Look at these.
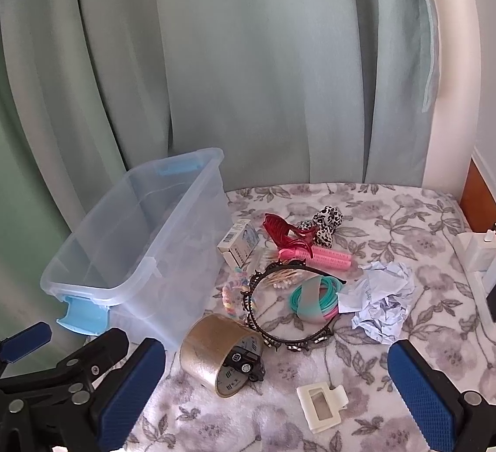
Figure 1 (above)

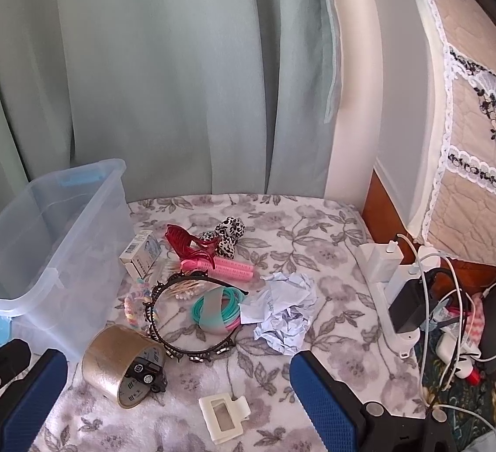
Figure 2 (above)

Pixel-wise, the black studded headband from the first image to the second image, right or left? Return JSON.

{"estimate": "left"}

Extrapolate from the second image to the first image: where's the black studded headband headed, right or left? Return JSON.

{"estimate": "right"}

